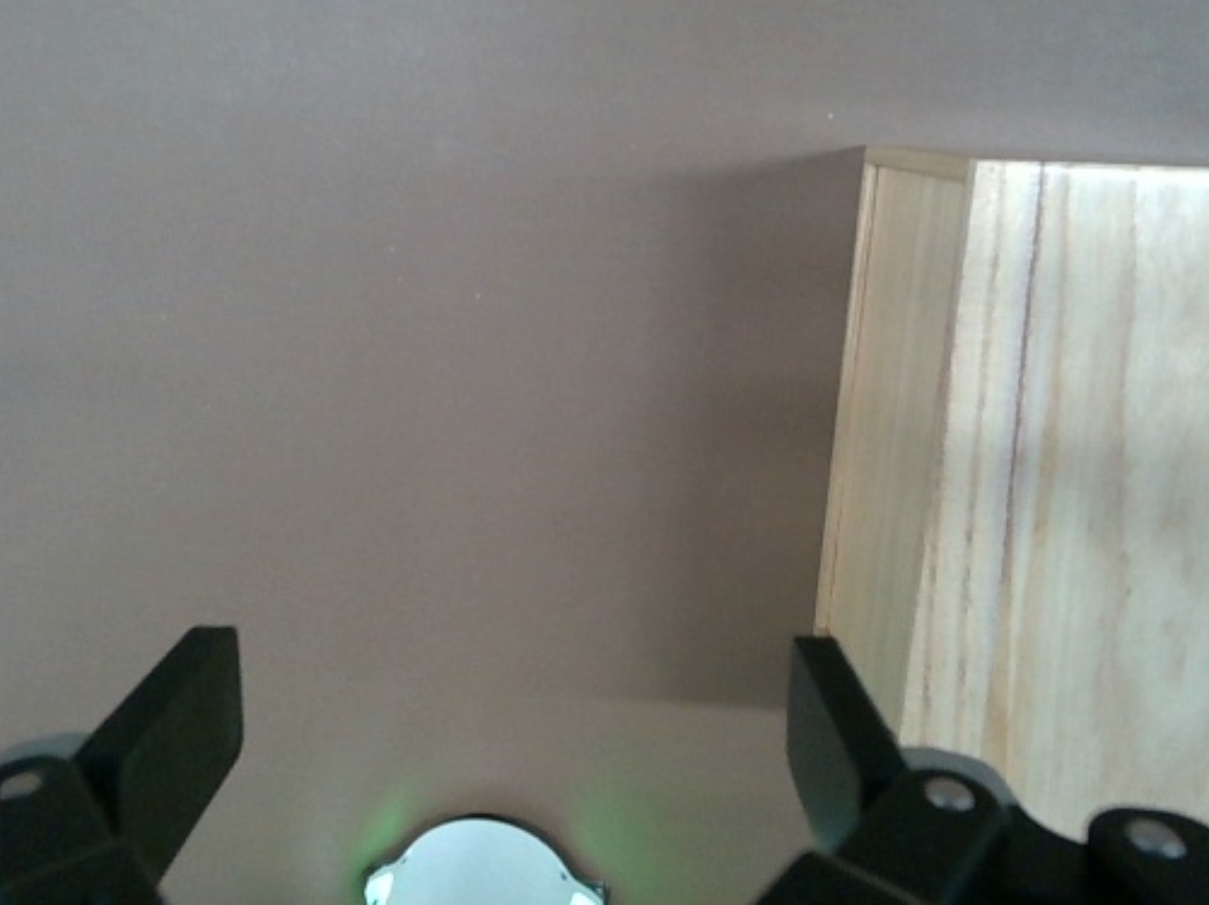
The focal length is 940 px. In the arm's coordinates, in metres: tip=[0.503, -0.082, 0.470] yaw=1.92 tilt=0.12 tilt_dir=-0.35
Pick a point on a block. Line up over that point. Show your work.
Block: pixel (1079, 577)
Spot straight below the gripper: (614, 299)
Gap right in the image ≈ 0.221 m
Gap up in the image ≈ -0.102 m
Image right, in the arm's axes = (cos(yaw), sin(yaw)) = (cos(1.92), sin(1.92)) = (-0.342, 0.940)
Image up, in the arm's axes = (-sin(yaw), cos(yaw)) = (-0.940, -0.342)
Move = gap right × image right + gap up × image up = 0.221 × (-0.342, 0.940) + (-0.102) × (-0.940, -0.342) = (0.020, 0.243) m
Target = tip + move = (0.503, -0.082) + (0.020, 0.243) = (0.523, 0.161) m
Distance to move = √(0.020² + 0.243²) = 0.244 m
Lined up before moving (within 0.02 m)? 0.244 ≥ 0.02, so no
